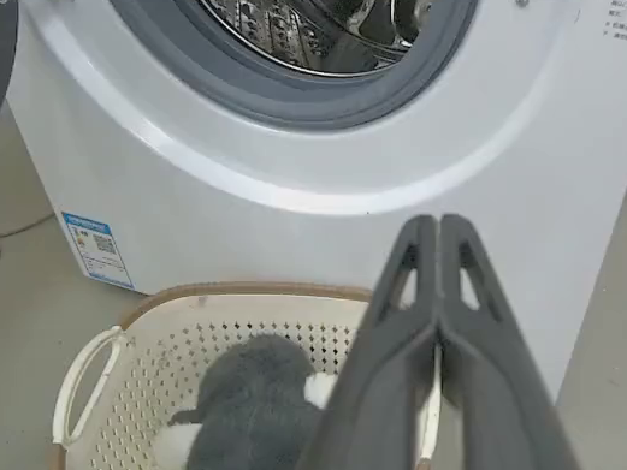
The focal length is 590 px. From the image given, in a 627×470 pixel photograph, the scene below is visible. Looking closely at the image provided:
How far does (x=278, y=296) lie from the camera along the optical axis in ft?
2.050

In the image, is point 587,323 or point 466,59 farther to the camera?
point 587,323

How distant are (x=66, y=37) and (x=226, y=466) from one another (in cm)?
41.1

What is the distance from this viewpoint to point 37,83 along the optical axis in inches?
24.62

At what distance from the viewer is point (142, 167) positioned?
637mm

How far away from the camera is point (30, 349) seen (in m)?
0.797

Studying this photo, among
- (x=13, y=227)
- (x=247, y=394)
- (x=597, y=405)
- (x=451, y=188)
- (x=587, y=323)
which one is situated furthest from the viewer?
(x=13, y=227)

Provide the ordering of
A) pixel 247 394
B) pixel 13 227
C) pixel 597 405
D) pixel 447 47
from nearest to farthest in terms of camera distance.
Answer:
pixel 447 47, pixel 247 394, pixel 597 405, pixel 13 227

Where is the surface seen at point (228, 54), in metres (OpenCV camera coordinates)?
(-0.080, -0.173, 0.581)

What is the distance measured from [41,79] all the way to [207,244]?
0.740 ft

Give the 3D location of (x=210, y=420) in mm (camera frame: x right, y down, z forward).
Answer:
(-89, 165, 565)

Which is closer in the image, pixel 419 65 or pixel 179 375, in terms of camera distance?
pixel 419 65

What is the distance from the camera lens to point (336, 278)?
24.22 inches

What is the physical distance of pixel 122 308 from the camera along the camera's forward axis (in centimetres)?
83.3

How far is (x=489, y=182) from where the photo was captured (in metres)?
0.461

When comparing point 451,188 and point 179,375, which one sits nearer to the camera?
point 451,188

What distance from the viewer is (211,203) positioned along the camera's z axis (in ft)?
2.049

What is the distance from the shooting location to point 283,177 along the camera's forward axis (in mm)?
581

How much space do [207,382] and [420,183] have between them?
29.3cm

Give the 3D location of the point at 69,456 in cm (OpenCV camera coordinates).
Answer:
(-18.8, 17.3, 51.3)

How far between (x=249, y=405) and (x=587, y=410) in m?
0.379

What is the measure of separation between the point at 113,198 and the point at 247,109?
0.729 feet

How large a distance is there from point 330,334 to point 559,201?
290mm
